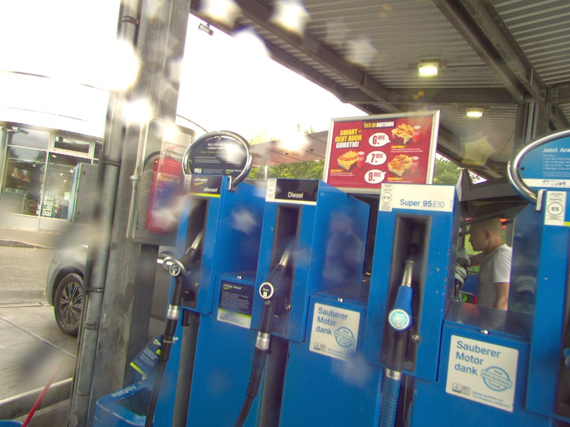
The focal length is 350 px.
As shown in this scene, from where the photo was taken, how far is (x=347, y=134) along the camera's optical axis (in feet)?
4.91

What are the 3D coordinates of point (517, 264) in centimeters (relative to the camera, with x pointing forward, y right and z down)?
(121, 78, 16)

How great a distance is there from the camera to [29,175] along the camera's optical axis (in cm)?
1734

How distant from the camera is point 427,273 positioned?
2.23 metres

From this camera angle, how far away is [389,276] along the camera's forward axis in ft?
7.63

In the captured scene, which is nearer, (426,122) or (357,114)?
(426,122)

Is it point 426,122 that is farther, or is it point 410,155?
point 410,155

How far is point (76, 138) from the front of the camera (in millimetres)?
13041

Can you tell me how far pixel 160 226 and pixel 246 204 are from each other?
595 millimetres

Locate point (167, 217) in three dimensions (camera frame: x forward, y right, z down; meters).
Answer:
(1.83, -0.62, 0.02)

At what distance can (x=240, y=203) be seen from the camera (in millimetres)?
1363

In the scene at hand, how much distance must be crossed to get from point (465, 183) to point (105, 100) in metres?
80.1

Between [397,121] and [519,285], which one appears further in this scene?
[519,285]

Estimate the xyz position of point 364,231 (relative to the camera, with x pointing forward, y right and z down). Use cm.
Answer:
(162, 36, 8)

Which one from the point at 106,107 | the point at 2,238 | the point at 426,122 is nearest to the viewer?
the point at 426,122

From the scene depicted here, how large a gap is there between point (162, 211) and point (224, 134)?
0.54 metres

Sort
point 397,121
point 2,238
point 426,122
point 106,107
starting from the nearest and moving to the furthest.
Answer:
1. point 426,122
2. point 397,121
3. point 106,107
4. point 2,238

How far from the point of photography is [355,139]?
1.33m

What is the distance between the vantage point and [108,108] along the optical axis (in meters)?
2.15

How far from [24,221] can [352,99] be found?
14.9 meters

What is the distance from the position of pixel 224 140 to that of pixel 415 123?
0.77 metres

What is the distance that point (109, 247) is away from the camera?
3.54m

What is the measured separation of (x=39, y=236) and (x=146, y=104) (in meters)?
11.7
